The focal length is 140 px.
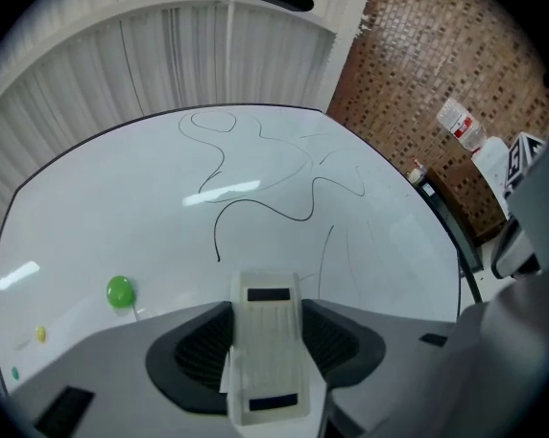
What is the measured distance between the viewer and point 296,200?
208mm

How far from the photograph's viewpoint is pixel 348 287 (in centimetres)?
15.2

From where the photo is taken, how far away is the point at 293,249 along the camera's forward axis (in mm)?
162

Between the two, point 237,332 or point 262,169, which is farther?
point 262,169

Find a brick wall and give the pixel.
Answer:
(423, 70)

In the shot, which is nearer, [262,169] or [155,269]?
[155,269]

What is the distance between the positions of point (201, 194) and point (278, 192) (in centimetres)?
10.7

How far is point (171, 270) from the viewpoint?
0.114 m

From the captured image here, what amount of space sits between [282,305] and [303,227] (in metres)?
0.105

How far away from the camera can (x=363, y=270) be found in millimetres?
170

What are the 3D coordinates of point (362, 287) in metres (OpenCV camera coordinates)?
(0.112, 0.085, 0.156)

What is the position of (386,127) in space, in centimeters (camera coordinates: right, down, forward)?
(128.3, -105.6, 128.5)

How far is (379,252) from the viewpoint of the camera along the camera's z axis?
19.7 cm

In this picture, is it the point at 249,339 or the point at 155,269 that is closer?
the point at 249,339

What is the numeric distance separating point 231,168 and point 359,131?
2069 millimetres

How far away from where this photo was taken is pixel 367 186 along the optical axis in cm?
29.9

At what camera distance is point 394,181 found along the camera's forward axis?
1.274 feet

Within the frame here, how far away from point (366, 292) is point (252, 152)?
0.921 ft
